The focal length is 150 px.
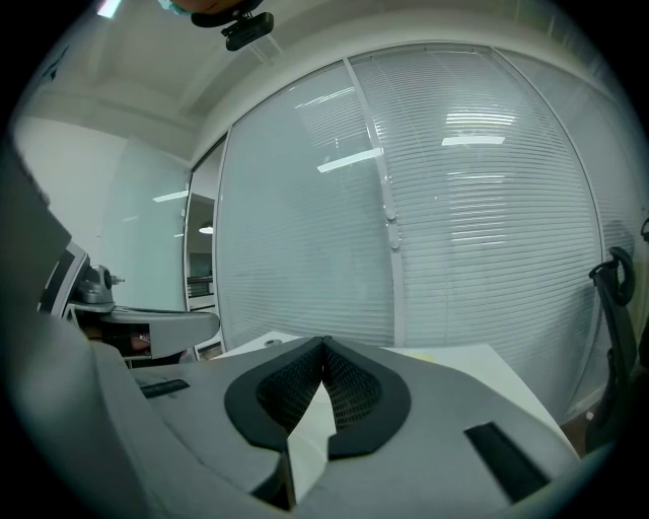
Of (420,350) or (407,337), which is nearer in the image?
(420,350)

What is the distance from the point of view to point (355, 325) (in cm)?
52.1

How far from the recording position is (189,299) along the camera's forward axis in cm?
154.9

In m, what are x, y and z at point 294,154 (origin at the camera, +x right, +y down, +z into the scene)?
(-0.153, -0.510, 0.670)

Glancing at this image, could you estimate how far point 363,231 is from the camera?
52.3 centimetres

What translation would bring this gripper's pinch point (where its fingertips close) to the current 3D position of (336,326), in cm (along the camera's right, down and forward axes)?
(4.8, 21.2, 44.4)

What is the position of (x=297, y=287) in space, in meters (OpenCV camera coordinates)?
(-0.116, 0.126, 0.629)

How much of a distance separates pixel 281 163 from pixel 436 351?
99.5cm

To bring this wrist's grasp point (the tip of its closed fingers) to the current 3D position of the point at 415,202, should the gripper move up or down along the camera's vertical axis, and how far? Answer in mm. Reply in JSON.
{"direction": "up", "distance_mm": 236}

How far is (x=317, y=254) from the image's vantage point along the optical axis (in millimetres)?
594

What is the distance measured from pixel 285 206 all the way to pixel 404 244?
1.722ft

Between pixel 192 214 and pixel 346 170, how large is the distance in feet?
7.415

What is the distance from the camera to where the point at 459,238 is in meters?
0.389

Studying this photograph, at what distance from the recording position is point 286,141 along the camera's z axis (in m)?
0.701

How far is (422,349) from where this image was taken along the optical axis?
0.365 meters

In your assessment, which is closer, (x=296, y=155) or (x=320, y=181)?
(x=320, y=181)

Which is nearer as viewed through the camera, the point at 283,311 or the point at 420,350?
the point at 420,350

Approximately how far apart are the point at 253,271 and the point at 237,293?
0.201 m

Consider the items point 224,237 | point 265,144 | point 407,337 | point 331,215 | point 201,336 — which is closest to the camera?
point 201,336

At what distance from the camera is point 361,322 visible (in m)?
0.512

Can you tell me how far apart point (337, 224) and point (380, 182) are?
0.718 feet

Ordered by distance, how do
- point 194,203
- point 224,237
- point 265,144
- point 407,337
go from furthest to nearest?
point 194,203 → point 224,237 → point 265,144 → point 407,337

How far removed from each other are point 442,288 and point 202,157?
2.296m

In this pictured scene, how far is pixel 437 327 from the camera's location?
1.326 feet

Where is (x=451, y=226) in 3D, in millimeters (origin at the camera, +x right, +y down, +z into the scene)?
(401, -98, 401)

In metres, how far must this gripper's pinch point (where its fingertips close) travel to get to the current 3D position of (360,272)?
0.436

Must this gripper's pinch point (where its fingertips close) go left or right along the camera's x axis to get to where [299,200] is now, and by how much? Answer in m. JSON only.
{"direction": "left", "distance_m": 0.106}
